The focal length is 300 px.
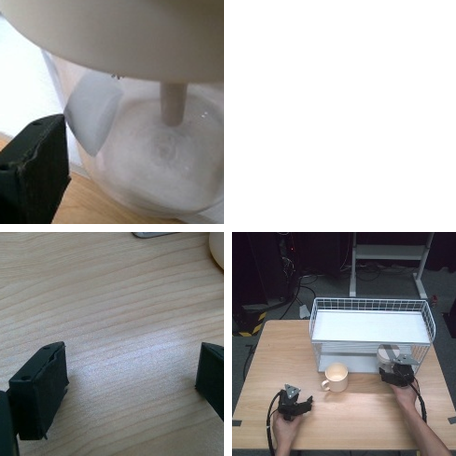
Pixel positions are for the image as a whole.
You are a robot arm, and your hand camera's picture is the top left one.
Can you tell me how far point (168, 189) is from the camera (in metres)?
0.09

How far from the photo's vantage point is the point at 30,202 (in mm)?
75

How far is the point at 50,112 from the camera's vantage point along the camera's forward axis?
0.16 m

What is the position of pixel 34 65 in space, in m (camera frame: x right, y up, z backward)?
(-0.045, 0.027, -0.184)

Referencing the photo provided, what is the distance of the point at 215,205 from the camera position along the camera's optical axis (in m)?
0.12

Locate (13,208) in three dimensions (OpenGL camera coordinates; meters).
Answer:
(-0.023, -0.023, -0.072)

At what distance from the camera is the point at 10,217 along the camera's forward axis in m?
0.07

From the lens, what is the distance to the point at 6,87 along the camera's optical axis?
175 millimetres

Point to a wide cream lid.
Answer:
[195, 15]

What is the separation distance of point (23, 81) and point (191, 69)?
144mm

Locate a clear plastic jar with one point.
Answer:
(164, 166)

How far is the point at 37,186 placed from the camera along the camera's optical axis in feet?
0.26

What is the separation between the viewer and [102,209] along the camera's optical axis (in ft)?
0.45
